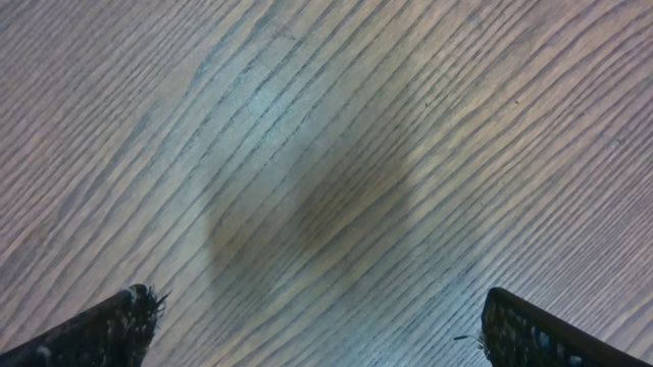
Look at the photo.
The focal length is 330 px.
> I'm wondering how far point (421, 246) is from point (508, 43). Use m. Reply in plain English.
I get 0.124 m.
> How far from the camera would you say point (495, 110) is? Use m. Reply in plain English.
Around 0.186 m.
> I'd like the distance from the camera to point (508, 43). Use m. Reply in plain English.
Around 0.183 m.
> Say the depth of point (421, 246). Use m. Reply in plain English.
It's about 0.190 m away.
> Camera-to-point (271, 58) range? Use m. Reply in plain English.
The depth is 0.180 m.
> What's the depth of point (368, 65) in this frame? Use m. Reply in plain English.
Depth: 0.182 m.
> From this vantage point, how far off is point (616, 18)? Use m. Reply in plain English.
Approximately 0.184 m.
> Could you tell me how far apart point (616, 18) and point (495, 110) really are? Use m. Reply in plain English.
My estimate is 0.084 m.
